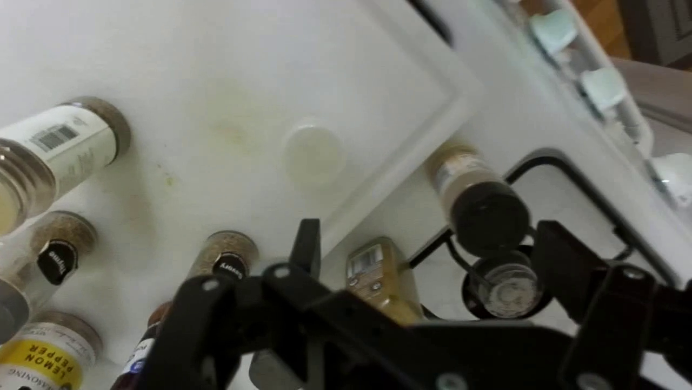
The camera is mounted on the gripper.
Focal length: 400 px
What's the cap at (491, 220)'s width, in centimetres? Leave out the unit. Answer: 4
